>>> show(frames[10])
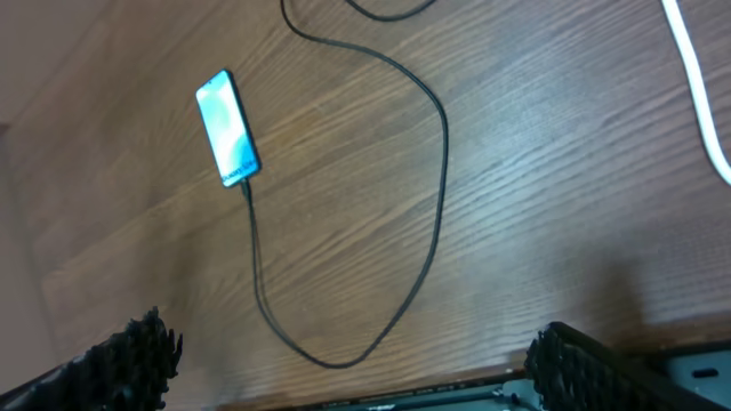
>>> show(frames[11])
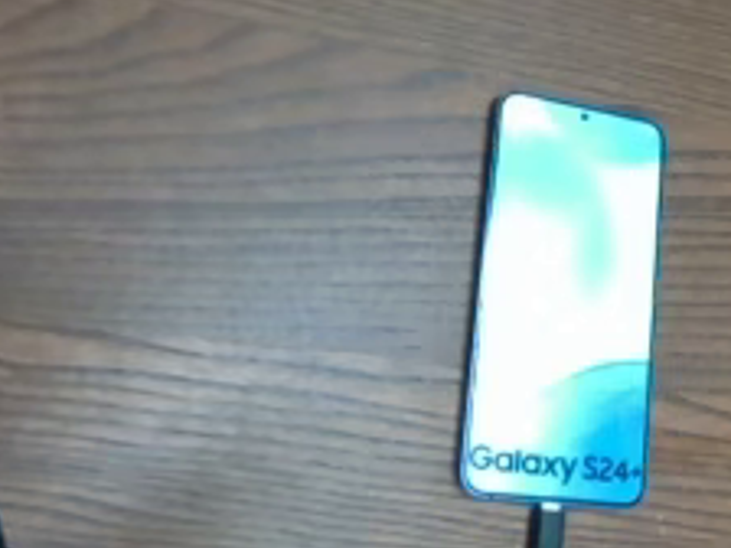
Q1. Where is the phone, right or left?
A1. right

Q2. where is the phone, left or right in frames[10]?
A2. left

